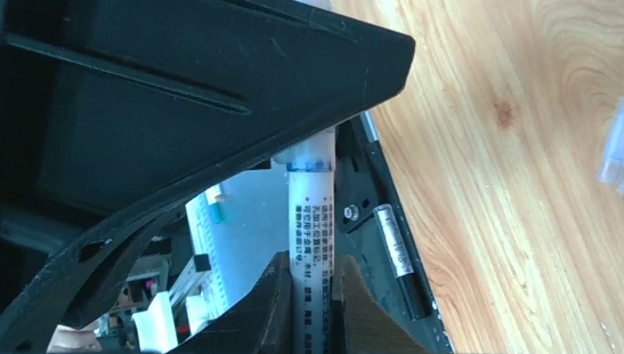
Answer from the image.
Checking: how far is point (332, 334) from my camera right now?
A) 8 cm
B) 4 cm
Answer: A)
From the camera, how far is point (92, 290)?
A) 28 cm
B) 14 cm
C) 57 cm
D) 115 cm
Answer: B)
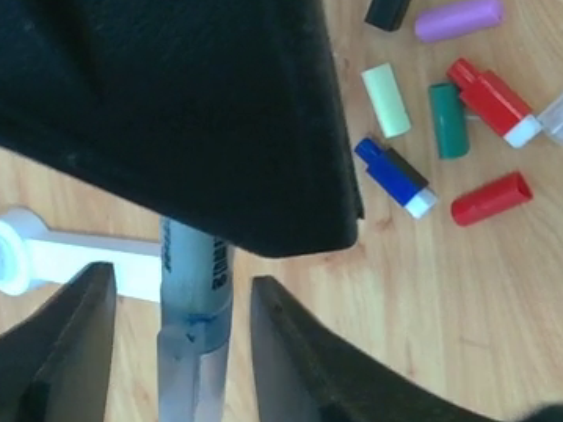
Checking: how far is point (436, 190) from my camera right now?
A) 31 cm
B) 20 cm
Answer: A)
From the camera, how far is point (199, 215)?
A) 14 cm
B) 43 cm
C) 8 cm
D) 24 cm
Answer: C)
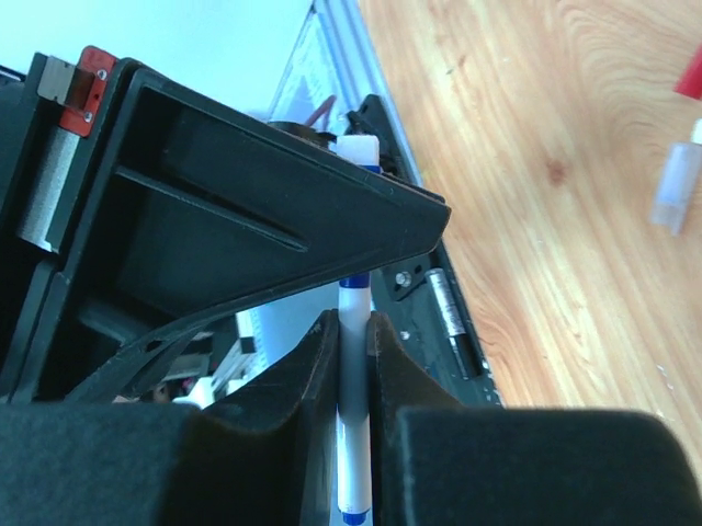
Checking: how far is point (138, 197) from my camera right now?
A) 41 cm
B) 22 cm
C) 12 cm
Answer: C)
From the camera, how far is point (308, 47)?
A) 31 cm
B) 61 cm
C) 120 cm
D) 237 cm
Answer: B)
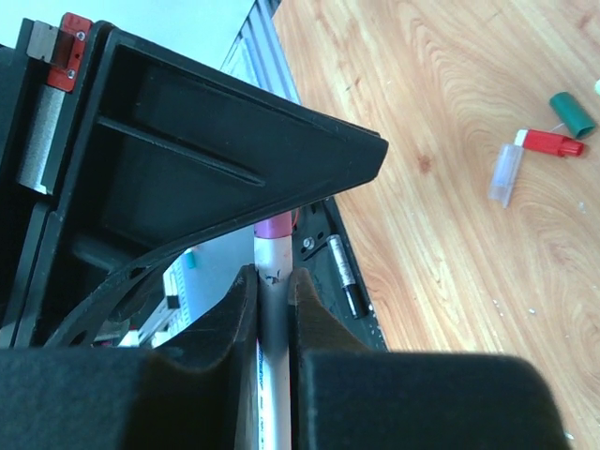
Checking: how far is point (158, 311) from my camera right now?
A) 169 cm
B) 23 cm
C) 45 cm
D) 87 cm
Answer: D)
From the camera, how far is point (226, 83)?
A) 6 cm
B) 21 cm
C) 3 cm
D) 11 cm
Answer: D)
